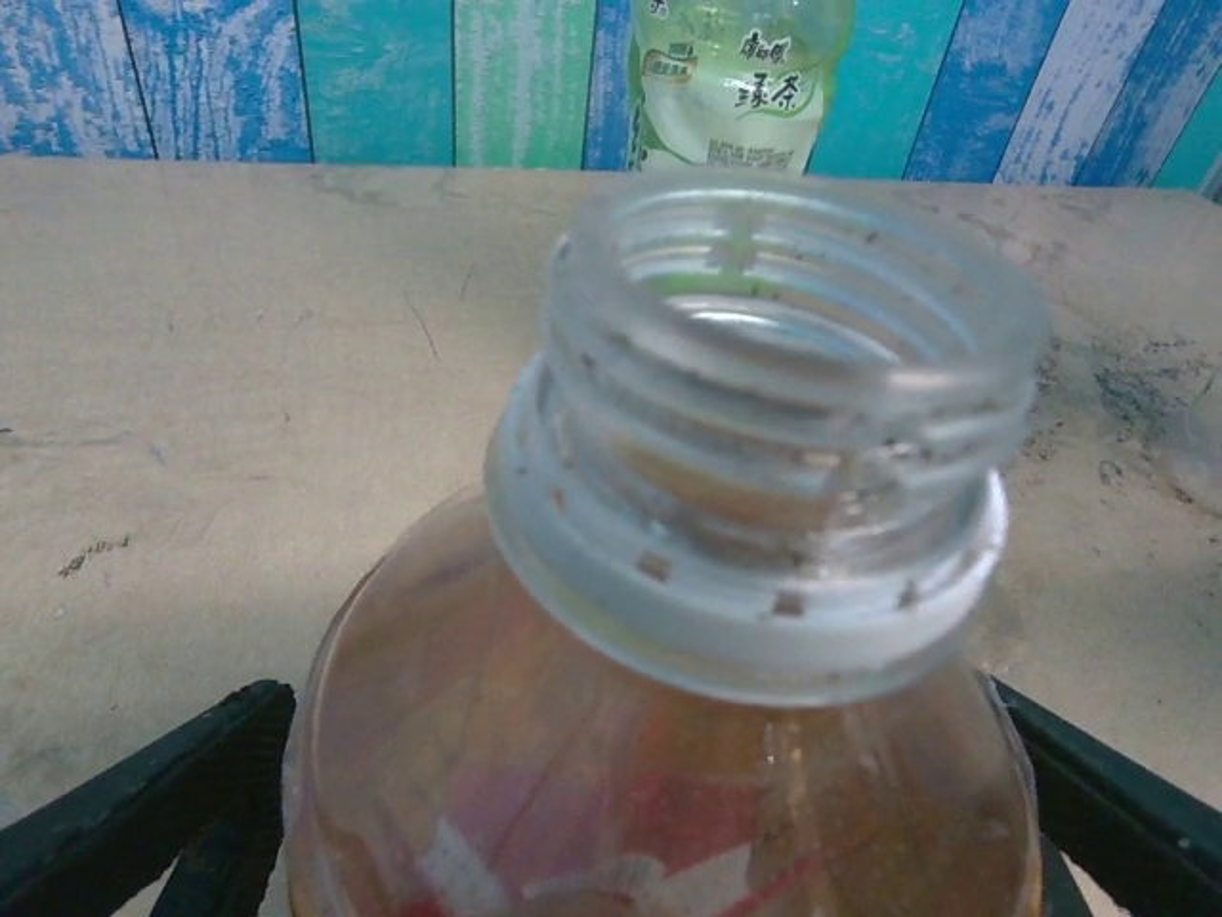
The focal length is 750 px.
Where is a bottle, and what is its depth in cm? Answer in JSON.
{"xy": [732, 77], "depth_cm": 21.1}
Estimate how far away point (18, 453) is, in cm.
26.3
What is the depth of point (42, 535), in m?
0.239
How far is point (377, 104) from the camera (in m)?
0.495
